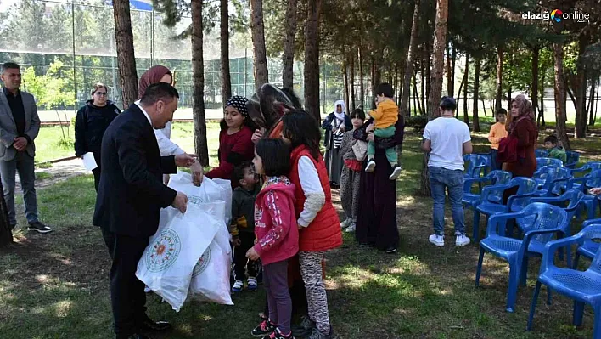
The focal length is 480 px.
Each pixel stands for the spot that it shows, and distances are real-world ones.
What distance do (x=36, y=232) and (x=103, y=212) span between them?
3.45m

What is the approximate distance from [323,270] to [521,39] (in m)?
9.93

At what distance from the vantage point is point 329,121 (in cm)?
862

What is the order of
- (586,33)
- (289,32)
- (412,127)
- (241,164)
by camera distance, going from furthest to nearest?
(412,127) → (586,33) → (289,32) → (241,164)

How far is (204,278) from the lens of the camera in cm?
296

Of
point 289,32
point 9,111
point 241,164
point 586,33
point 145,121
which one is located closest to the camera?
point 145,121

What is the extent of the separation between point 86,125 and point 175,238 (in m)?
2.75

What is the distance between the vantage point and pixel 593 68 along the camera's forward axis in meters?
14.2

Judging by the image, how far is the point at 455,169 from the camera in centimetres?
530

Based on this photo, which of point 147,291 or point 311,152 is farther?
point 147,291

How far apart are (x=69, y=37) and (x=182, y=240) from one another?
909 inches

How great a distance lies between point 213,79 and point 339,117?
22.6 metres

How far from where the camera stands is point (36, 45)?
885 inches

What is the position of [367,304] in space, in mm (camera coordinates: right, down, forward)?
(556, 1113, 3965)

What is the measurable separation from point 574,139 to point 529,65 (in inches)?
435

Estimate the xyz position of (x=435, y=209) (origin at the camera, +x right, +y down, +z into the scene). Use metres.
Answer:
(1.54, 0.46, 5.52)

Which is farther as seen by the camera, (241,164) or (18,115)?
(18,115)

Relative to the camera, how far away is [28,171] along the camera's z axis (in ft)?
19.1

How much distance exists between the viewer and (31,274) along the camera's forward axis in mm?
4543

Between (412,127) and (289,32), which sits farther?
(412,127)

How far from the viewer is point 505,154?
609 centimetres

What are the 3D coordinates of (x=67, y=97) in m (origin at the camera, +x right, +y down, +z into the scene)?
(-8.57, -2.65, 17.69)

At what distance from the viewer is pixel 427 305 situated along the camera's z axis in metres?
3.96
